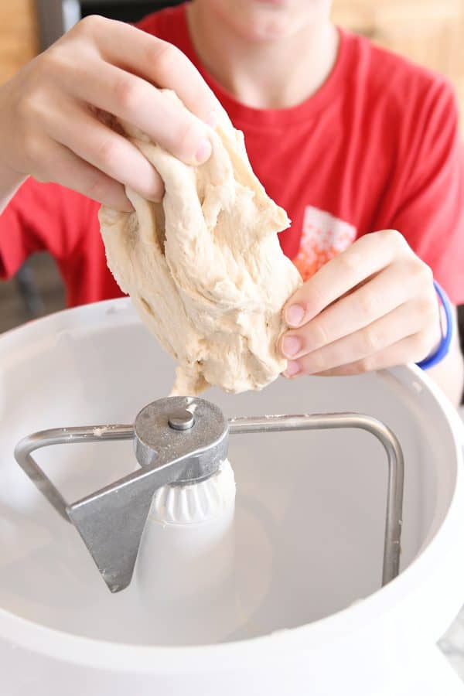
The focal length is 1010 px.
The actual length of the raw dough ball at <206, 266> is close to 156 mm.
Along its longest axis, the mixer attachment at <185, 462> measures 182 mm.
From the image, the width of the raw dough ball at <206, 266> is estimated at 84 mm.
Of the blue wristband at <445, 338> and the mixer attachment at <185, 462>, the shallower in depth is the mixer attachment.
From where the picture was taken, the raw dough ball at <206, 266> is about 500 mm away.
